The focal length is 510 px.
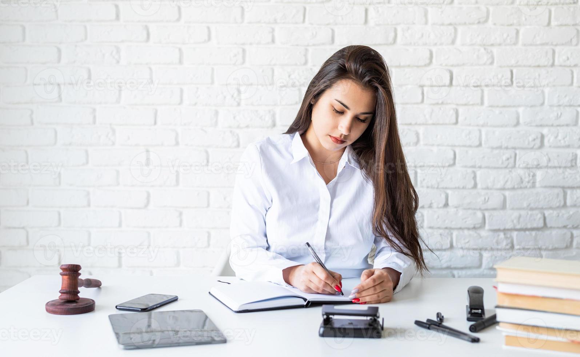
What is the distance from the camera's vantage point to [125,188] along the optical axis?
88.0 inches

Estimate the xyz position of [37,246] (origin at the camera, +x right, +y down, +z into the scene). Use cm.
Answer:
(-111, 30, 225)

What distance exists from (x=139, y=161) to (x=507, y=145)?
5.20ft

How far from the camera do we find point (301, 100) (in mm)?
2182

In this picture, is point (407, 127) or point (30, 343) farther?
point (407, 127)

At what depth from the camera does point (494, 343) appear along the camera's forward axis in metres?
1.00

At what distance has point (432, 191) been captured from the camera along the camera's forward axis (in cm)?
221

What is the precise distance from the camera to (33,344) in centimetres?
97

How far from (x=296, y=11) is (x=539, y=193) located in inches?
51.2

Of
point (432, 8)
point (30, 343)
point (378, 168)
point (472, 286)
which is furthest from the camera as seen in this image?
point (432, 8)

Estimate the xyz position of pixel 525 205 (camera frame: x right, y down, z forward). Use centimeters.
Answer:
(102, 12, 220)

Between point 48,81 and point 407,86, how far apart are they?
5.05ft

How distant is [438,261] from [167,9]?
1597 mm

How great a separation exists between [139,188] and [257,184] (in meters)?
0.79

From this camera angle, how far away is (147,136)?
2.21 metres

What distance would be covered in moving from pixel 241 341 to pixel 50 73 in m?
1.70

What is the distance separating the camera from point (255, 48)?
7.13ft

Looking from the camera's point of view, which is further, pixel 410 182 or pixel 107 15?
pixel 107 15

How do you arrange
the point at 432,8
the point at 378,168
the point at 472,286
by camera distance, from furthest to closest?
the point at 432,8, the point at 378,168, the point at 472,286

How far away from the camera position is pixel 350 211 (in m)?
1.67

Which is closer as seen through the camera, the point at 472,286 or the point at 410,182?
the point at 472,286

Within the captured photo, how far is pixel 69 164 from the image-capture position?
2225mm

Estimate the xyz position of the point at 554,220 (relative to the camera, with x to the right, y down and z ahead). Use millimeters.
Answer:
(1142, 183, 2207)
